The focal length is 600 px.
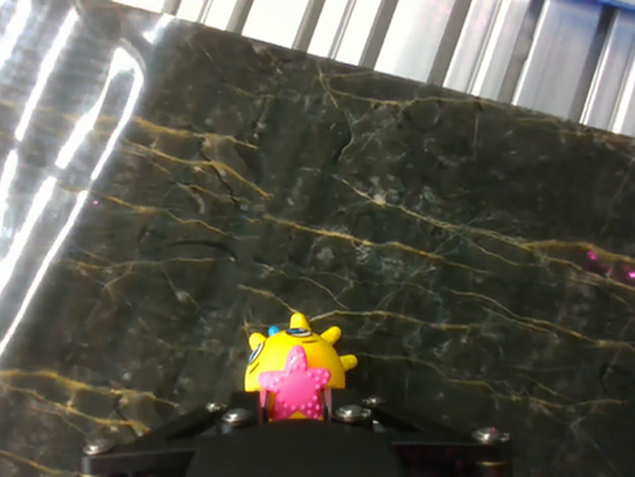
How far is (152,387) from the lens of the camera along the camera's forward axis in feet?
0.988

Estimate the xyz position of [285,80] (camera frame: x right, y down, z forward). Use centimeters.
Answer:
(-1.7, -8.4, 31.8)

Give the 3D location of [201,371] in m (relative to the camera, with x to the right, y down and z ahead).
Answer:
(-0.059, 0.067, 0.302)

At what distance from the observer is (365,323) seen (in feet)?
0.994

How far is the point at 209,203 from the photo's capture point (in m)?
0.311

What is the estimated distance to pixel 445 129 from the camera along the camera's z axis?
31.3 cm

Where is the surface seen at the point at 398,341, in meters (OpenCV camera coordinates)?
(0.041, 0.051, 0.301)

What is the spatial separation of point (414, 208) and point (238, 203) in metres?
0.091

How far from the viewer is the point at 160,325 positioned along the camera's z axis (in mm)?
304

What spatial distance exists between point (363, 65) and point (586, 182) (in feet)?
0.426

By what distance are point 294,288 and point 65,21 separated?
191 millimetres

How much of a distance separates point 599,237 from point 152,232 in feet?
0.747

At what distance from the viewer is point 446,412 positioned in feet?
0.973

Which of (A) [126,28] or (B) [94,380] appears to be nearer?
(B) [94,380]

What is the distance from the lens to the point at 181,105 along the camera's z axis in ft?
1.039

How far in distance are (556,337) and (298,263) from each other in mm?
133

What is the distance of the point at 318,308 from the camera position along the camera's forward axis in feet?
0.998

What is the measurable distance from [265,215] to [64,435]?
14.9cm

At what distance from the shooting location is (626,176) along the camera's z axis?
309 mm

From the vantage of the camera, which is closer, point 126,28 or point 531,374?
point 531,374
